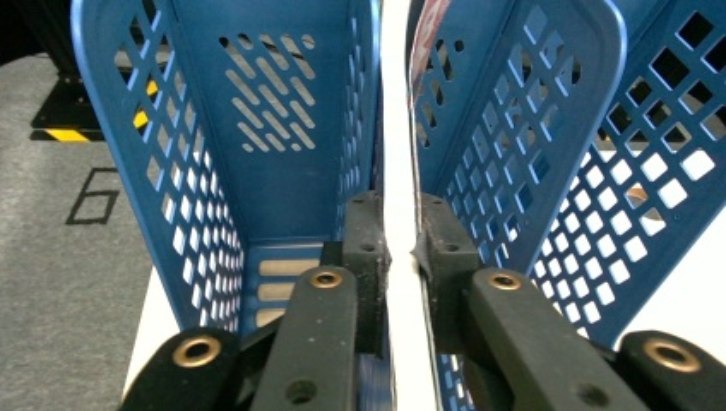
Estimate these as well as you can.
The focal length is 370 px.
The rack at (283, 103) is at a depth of 0.227 m.
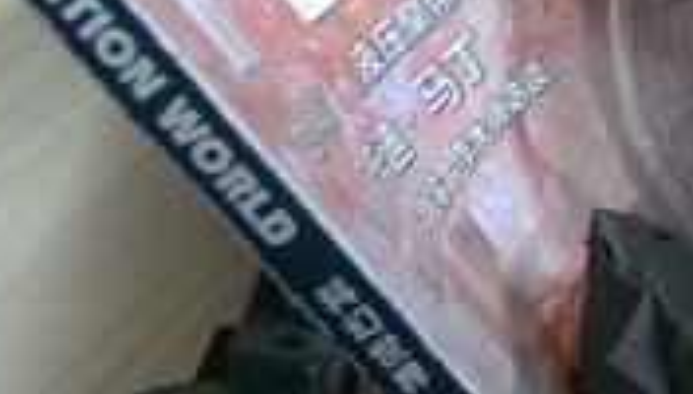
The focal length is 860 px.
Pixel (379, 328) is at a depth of 0.075 m.
